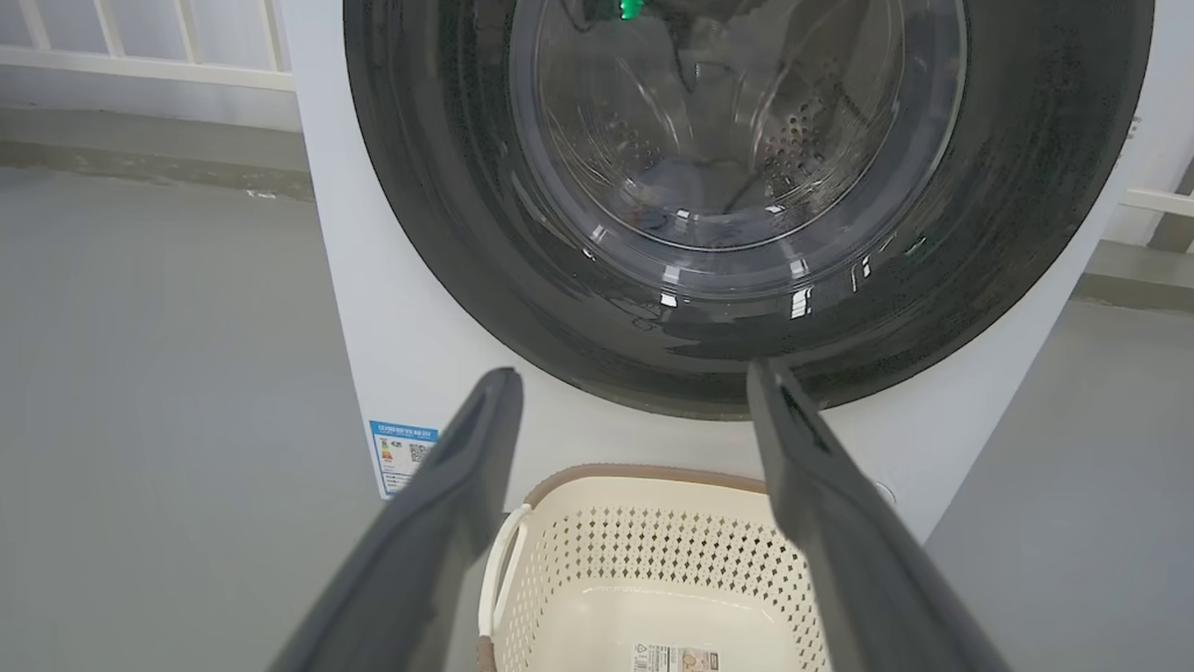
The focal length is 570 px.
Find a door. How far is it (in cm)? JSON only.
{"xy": [1049, 104], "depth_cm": 33.1}
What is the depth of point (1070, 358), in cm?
102.5
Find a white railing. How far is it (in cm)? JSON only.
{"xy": [95, 64], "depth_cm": 104.7}
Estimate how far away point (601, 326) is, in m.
0.44
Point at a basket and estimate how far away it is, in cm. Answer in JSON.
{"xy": [655, 558], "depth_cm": 54.6}
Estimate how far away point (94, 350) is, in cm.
72.7
